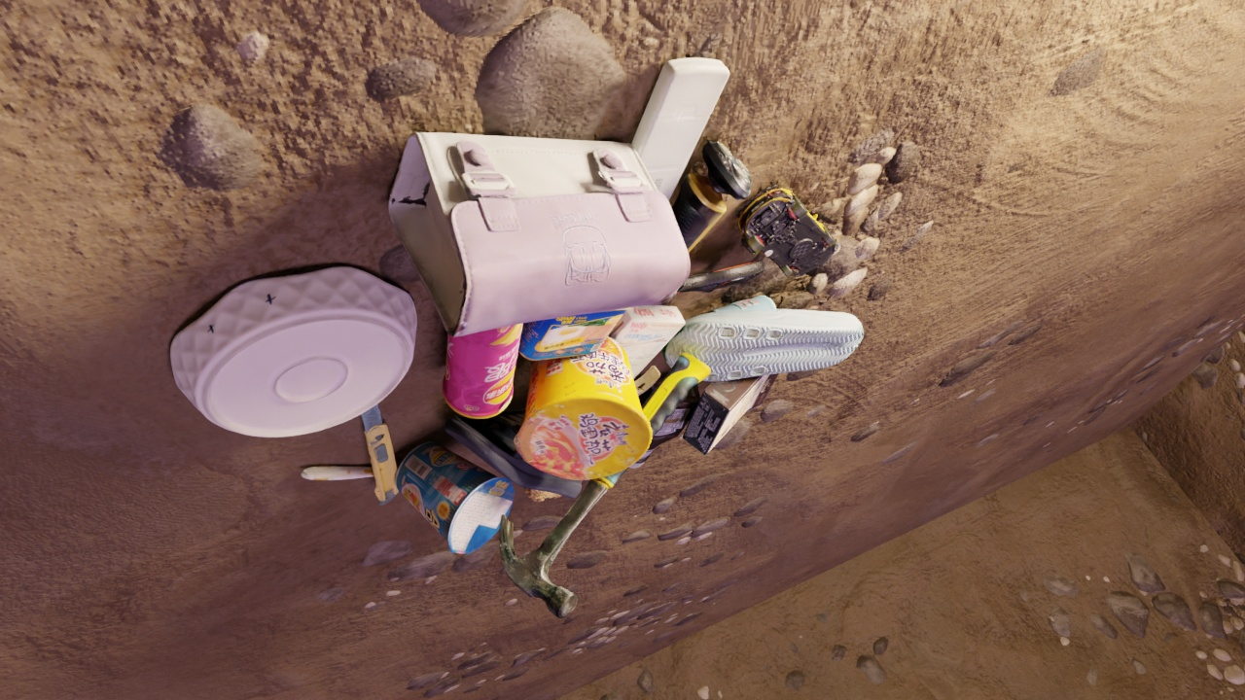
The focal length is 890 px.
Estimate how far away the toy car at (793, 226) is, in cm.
95.0
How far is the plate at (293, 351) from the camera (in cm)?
77.1
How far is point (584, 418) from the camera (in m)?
0.896
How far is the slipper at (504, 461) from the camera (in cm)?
104.8
